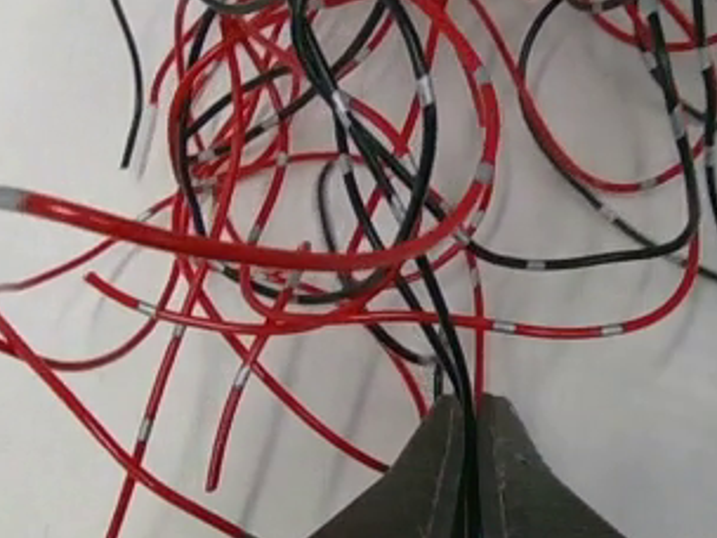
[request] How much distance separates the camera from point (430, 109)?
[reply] 0.147 metres
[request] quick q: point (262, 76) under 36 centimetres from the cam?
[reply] yes
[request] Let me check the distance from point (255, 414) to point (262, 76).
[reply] 0.061 metres
